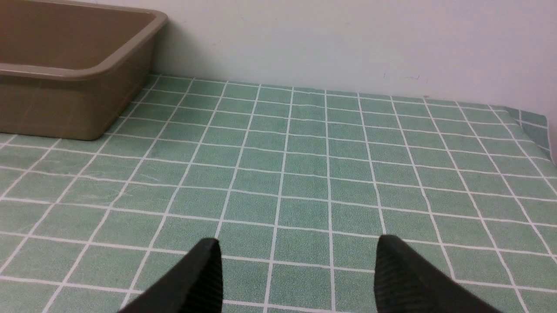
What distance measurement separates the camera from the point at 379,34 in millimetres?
537

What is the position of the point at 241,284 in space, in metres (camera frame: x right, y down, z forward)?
(-0.033, 0.089, 0.291)

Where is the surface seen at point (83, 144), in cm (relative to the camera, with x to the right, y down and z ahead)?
(-21.4, -2.0, 41.7)

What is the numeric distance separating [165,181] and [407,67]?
1.224 feet

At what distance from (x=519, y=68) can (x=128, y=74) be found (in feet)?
1.69

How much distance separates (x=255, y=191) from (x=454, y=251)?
0.603ft

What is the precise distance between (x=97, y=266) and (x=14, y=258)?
0.06 m

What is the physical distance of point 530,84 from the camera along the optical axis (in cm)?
56.4

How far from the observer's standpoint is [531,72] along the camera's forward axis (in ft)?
1.82

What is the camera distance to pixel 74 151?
0.41 m

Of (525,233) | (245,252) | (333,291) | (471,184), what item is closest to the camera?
(333,291)

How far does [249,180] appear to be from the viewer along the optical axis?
392 millimetres

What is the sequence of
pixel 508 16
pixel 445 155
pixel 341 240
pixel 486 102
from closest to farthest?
1. pixel 341 240
2. pixel 445 155
3. pixel 508 16
4. pixel 486 102

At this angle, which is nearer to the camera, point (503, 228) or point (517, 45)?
point (503, 228)

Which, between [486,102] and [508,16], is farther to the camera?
[486,102]

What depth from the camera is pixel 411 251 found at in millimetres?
104

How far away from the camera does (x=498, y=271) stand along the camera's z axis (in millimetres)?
324

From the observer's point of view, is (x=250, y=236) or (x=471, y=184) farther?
(x=471, y=184)

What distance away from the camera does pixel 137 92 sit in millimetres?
516

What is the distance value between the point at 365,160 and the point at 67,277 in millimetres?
302

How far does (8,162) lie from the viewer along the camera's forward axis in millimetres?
383

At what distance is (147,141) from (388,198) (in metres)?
0.26

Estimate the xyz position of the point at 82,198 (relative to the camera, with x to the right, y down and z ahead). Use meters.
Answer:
(-0.180, 0.031, 0.350)
